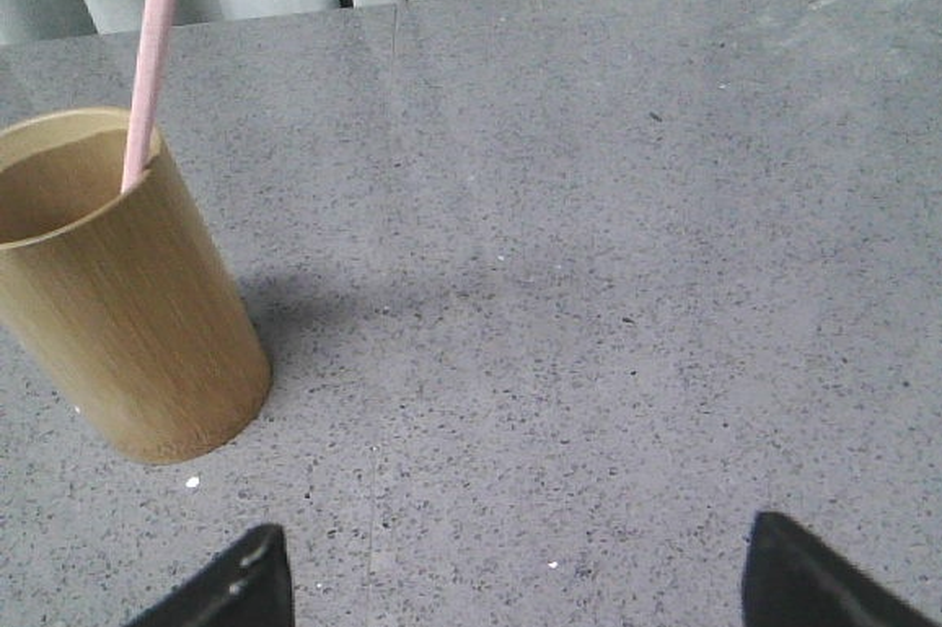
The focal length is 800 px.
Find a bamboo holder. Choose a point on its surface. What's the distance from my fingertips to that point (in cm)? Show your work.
Where the fingertips would meet: at (536, 578), depth ≈ 11.7 cm
Bamboo holder: at (118, 289), depth ≈ 28.1 cm
Forward = object depth − fingertip depth = 28.1 − 11.7 = 16.4 cm
Right of the fingertips ≈ -14.1 cm
Down from the fingertips ≈ -5.6 cm
Total distance = √(forward² + right² + down²) = √(16.4² + (-14.1)² + (-5.6)²) = 22.3 cm
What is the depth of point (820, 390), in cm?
35.6
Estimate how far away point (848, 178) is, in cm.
44.8
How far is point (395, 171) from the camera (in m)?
0.485
